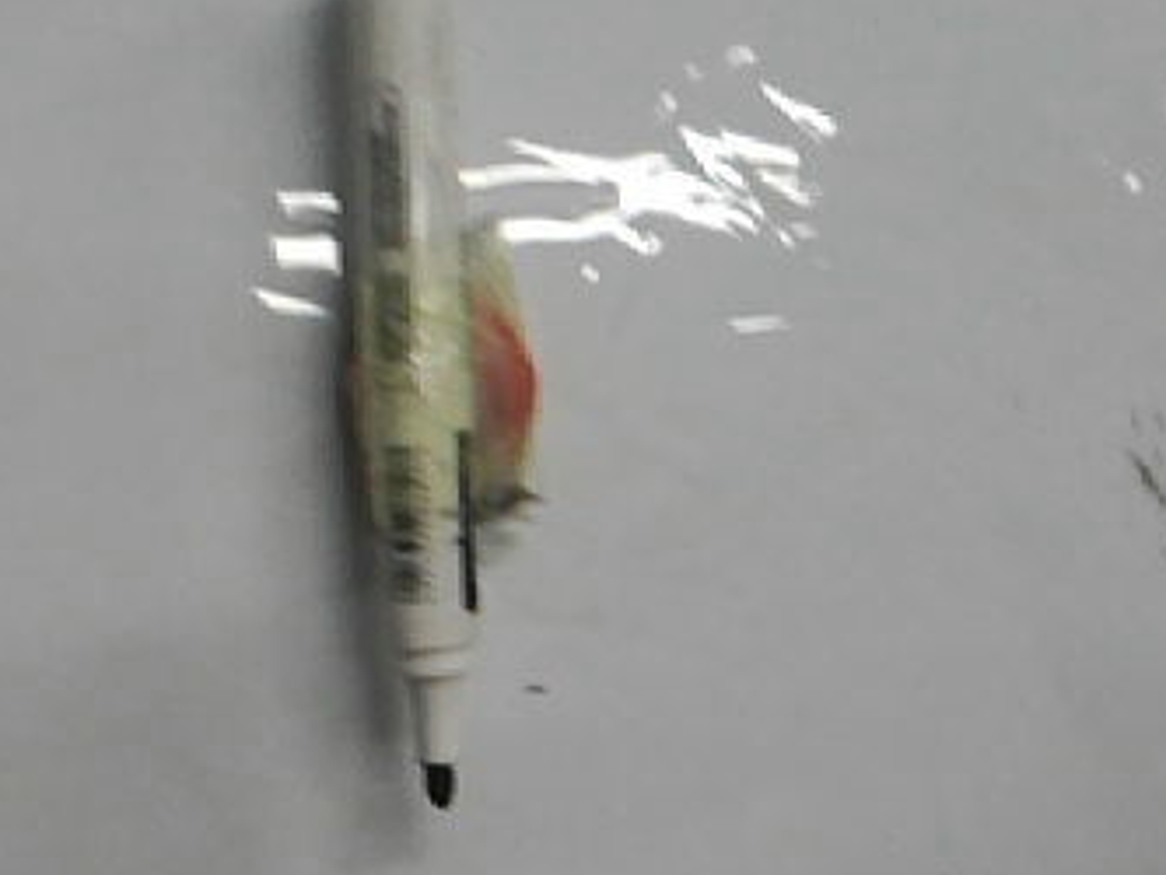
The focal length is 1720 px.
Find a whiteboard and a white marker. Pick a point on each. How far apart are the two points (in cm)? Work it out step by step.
Whiteboard: at (1010, 148), depth: about 28.0 cm
White marker: at (411, 383), depth: about 24.7 cm
Offset in the image plane: about 10.4 cm
Depth offset = 28.0 - 24.7 = 3.3 cm
Distance = sqrt(offset in the image plane^2 + depth offset^2) = sqrt(10.4^2 + 3.3^2) = 10.9 cm
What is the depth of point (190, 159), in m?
0.26
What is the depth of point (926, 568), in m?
0.29
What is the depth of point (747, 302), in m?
0.28
